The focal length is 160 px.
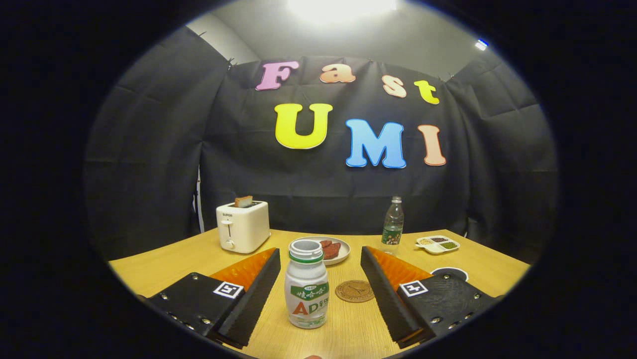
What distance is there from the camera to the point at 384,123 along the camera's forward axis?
789mm

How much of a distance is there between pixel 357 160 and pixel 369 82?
23.93 inches

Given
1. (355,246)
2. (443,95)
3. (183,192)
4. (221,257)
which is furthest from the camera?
(443,95)

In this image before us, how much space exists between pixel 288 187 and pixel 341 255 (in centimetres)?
46.2

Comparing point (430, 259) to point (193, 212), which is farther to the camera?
point (193, 212)

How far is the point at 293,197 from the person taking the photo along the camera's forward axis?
76.4 cm

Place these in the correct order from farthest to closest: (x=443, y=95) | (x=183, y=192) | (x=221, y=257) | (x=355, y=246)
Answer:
1. (x=443, y=95)
2. (x=183, y=192)
3. (x=355, y=246)
4. (x=221, y=257)

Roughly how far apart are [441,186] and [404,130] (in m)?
0.433

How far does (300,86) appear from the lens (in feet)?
2.568

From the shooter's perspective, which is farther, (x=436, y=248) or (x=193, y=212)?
(x=193, y=212)

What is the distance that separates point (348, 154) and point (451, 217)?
2.616 ft

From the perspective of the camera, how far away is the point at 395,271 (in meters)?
0.094

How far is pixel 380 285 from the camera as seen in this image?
86mm

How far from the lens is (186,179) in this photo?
65.2 cm

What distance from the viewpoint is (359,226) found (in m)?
0.768

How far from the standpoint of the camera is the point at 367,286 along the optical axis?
0.900ft

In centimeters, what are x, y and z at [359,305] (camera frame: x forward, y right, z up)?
(21.3, 6.5, -24.8)

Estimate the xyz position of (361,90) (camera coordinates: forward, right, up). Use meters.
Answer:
(0.793, 0.227, 0.647)

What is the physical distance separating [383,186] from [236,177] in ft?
2.461

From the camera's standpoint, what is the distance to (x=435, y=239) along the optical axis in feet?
1.584

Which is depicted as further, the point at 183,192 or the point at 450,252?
the point at 183,192

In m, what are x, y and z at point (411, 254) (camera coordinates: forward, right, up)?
(0.423, 0.283, -0.249)

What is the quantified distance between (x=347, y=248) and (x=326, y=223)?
0.322 m
